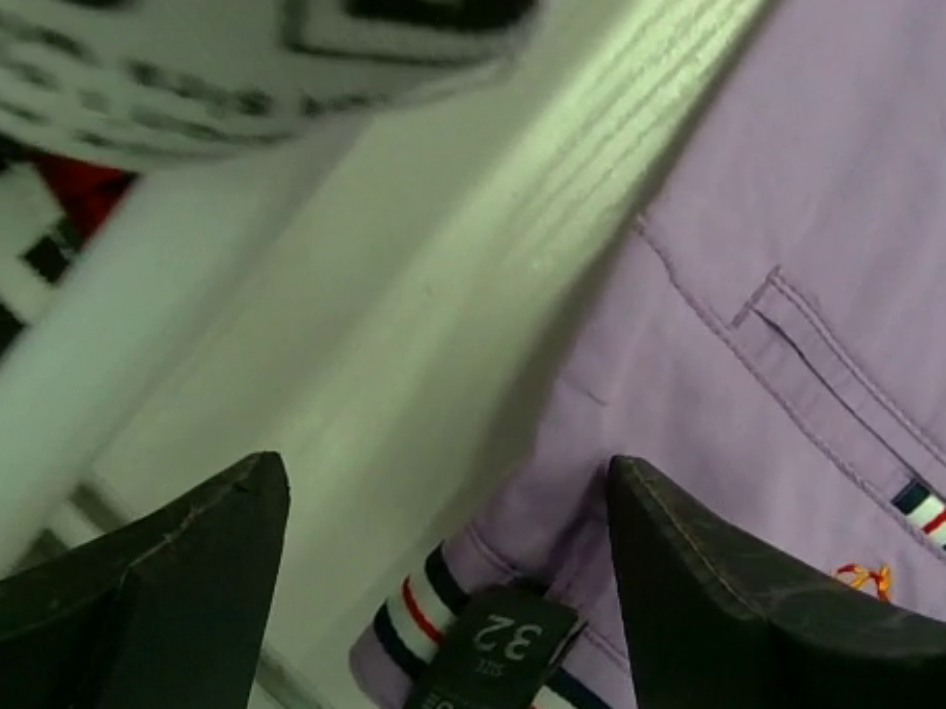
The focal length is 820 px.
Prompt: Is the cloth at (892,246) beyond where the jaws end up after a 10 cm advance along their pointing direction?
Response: Nope.

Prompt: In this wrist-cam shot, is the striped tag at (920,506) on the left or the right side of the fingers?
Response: right

